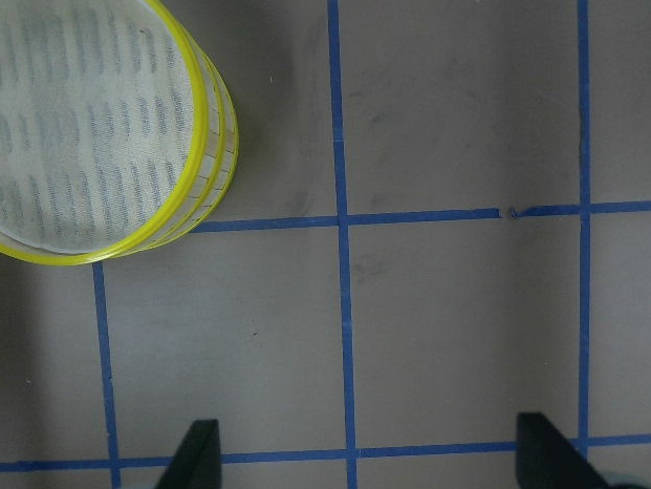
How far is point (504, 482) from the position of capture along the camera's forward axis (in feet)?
1.62

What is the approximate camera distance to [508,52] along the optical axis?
456mm

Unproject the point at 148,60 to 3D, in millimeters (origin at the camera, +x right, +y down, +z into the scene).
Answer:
(-137, -143, 377)

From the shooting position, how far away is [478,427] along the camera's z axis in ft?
1.61

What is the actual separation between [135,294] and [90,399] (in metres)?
0.12

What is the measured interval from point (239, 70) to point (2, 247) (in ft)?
0.82

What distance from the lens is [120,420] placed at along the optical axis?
49.6cm

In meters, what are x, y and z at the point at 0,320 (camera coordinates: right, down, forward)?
(-0.326, 0.076, 0.488)

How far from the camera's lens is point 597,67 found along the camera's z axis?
45.5 centimetres

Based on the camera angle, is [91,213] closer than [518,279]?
Yes

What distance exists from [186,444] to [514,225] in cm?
41.4

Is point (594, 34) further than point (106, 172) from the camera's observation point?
Yes

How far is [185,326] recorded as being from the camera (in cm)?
48.6

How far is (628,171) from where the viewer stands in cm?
46.4

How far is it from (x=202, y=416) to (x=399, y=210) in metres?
0.29

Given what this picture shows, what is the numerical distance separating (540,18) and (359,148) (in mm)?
209

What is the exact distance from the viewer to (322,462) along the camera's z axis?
0.50m

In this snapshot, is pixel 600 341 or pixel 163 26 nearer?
pixel 163 26

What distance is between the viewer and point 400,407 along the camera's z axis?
49.0 cm

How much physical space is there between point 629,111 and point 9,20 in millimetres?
541

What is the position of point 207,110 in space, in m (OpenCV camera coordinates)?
(-0.085, -0.096, 0.350)
